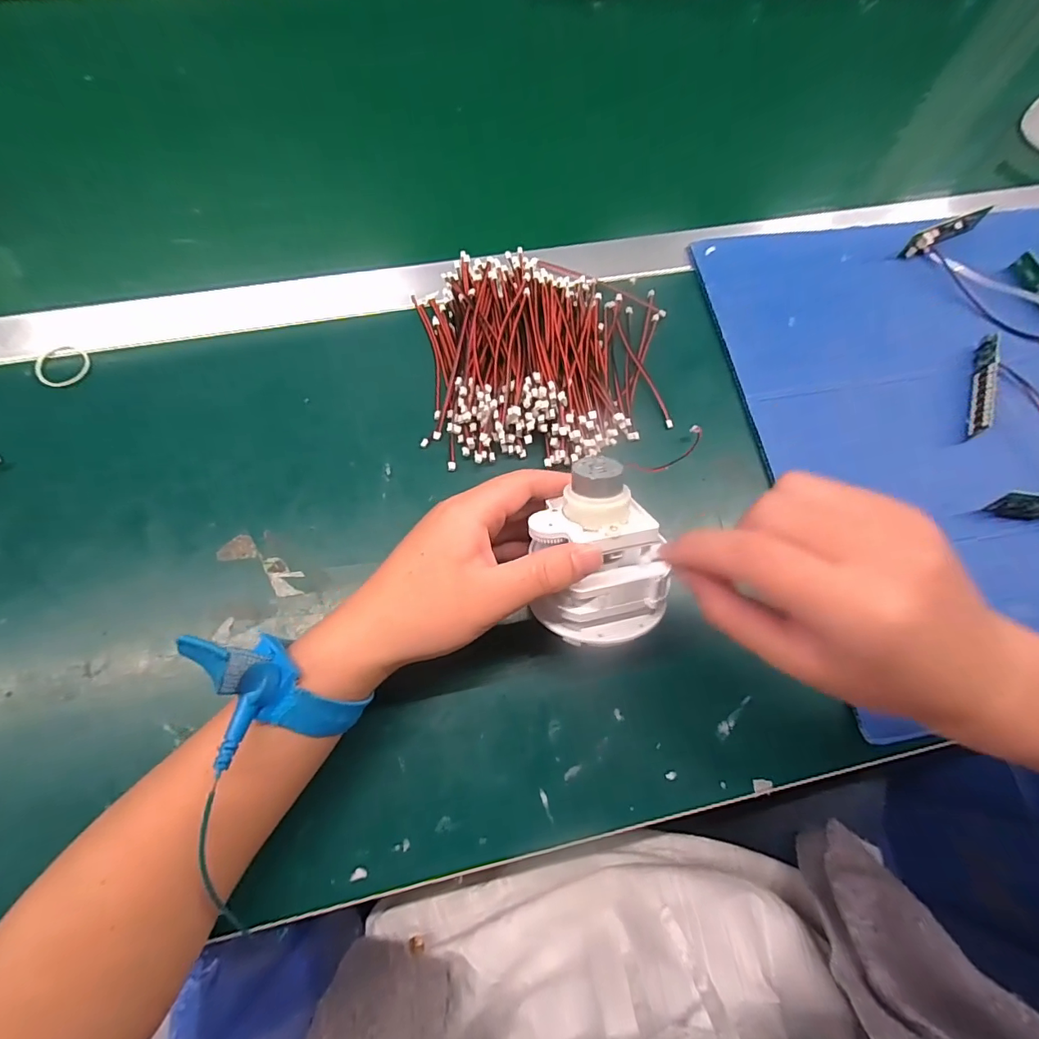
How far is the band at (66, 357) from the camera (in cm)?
32.9
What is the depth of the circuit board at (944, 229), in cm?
37.7
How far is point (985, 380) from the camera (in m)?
0.332
